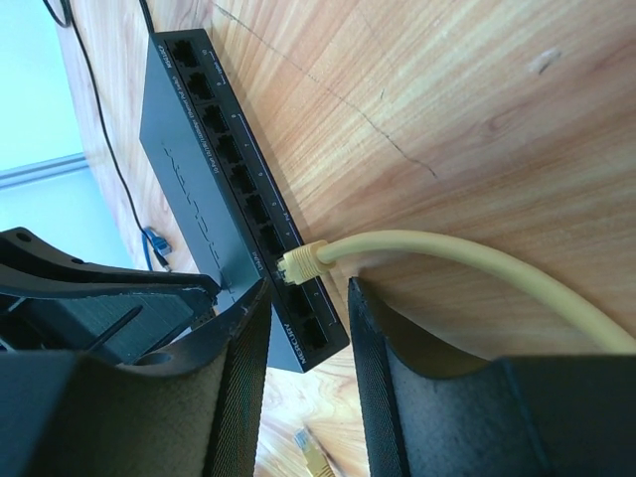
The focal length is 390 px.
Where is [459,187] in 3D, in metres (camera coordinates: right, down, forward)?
(0.036, -0.012, 0.094)

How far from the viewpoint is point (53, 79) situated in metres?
0.640

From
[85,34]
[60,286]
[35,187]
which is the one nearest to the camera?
[60,286]

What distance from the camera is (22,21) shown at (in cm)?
52.2

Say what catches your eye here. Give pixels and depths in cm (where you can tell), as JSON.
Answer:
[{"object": "yellow cable", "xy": [448, 253]}, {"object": "yellow plug", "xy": [301, 262], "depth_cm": 14.2}]

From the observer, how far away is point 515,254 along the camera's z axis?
88 millimetres

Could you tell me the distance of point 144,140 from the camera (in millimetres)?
234

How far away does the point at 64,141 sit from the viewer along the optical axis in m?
0.828

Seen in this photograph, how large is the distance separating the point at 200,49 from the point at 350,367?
0.522 ft

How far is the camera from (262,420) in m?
0.363

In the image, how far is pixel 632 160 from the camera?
64 millimetres

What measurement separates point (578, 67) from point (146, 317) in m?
0.198

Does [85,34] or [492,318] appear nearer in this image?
[492,318]

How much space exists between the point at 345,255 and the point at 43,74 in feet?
2.334

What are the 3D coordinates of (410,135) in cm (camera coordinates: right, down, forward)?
(2.6, -2.7, 10.1)

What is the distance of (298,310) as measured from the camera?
0.162m

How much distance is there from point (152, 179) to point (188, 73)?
238mm

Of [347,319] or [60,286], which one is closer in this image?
[347,319]
